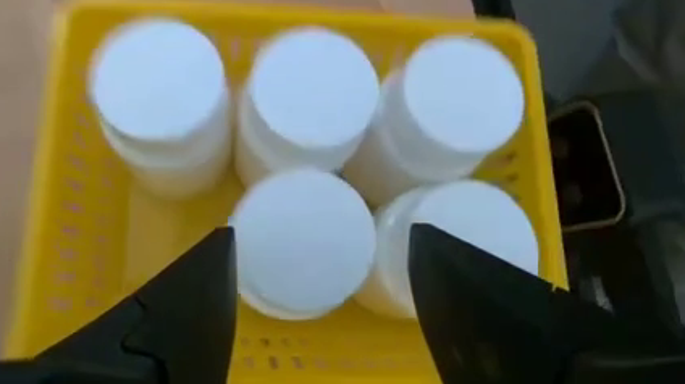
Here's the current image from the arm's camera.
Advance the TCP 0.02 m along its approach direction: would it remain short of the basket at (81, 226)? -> yes
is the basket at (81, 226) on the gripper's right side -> no
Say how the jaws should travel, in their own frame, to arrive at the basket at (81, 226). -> left 0.069 m, down 0.022 m, forward 0.047 m
